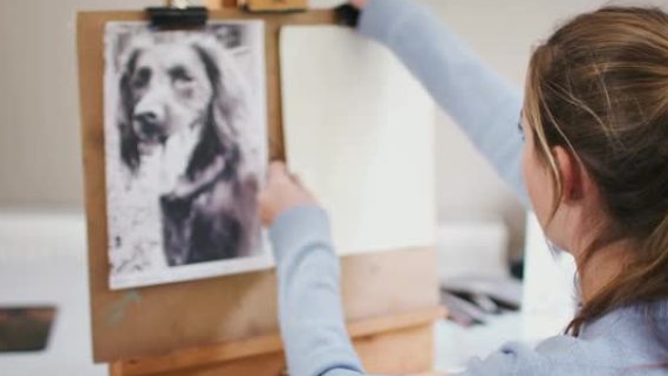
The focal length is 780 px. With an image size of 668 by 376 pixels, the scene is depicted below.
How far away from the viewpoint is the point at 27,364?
1.13 m

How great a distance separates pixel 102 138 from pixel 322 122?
0.83ft

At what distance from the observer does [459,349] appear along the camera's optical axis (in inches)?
48.8

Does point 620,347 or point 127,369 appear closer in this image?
point 620,347

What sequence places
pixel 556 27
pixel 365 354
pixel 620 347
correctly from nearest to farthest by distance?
1. pixel 620 347
2. pixel 556 27
3. pixel 365 354

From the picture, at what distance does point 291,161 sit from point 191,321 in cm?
21

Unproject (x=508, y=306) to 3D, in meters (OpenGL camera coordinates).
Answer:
(0.31, -0.21, -1.42)

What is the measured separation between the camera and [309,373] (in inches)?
27.5

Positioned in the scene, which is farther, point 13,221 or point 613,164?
point 13,221

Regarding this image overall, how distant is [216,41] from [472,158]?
0.94 m

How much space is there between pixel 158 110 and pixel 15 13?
92 centimetres

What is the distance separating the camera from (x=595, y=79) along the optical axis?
58 centimetres

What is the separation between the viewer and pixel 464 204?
1.70m

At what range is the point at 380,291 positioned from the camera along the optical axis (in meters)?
0.98

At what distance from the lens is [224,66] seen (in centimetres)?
86

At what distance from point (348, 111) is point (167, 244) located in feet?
0.86

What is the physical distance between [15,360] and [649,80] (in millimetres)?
963

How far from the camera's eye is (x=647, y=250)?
58 centimetres

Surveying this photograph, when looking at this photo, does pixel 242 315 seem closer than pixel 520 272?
Yes

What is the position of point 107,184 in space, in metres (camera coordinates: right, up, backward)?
(-0.23, 0.00, -0.81)

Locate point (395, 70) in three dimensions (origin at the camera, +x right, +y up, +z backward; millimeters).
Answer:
(75, 142, -959)

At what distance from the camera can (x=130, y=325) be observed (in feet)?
2.75

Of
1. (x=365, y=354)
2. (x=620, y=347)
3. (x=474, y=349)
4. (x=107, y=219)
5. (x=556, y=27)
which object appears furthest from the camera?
(x=474, y=349)
